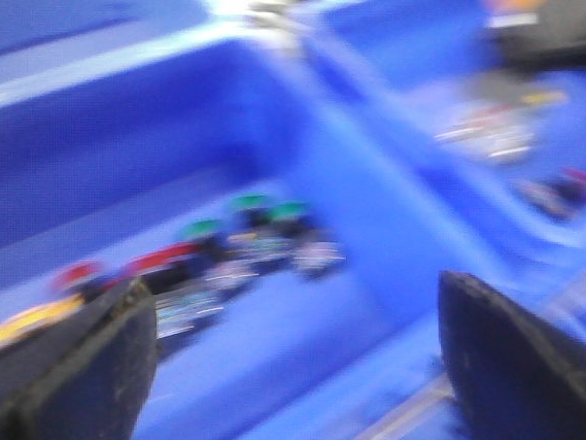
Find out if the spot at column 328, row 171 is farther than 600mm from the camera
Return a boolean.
false
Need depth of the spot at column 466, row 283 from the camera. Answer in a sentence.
The photo places the spot at column 466, row 283 at a depth of 101mm.
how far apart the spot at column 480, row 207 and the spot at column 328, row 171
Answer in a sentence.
From the spot at column 480, row 207 to the spot at column 328, row 171 it is 132mm.
